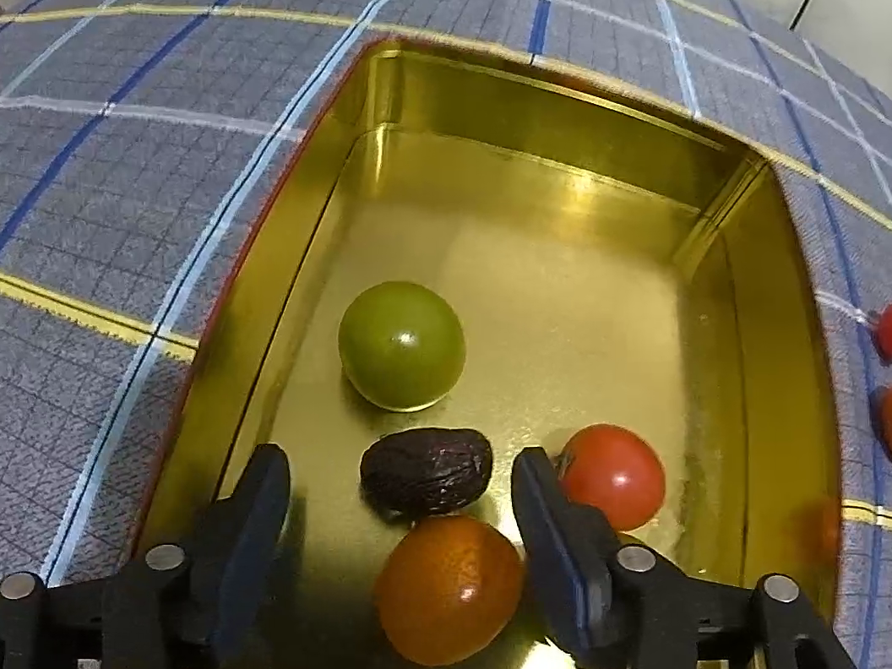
Which object has less sideways clearance from the picture's right border, the dark wrinkled fruit seen at x=416, y=472 or the red tomato seen at x=608, y=468?
the red tomato

If this photo were mirrored left-to-right, would the red tomato seen at x=608, y=468 then appear to the left of the dark wrinkled fruit seen at x=416, y=472?
yes

